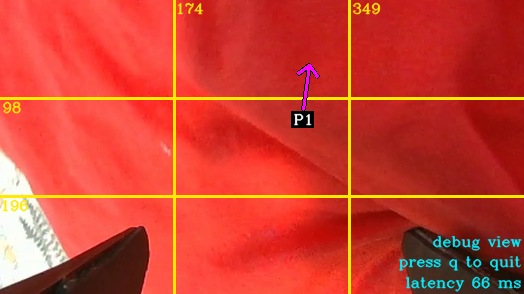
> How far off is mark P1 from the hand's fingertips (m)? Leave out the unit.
0.054
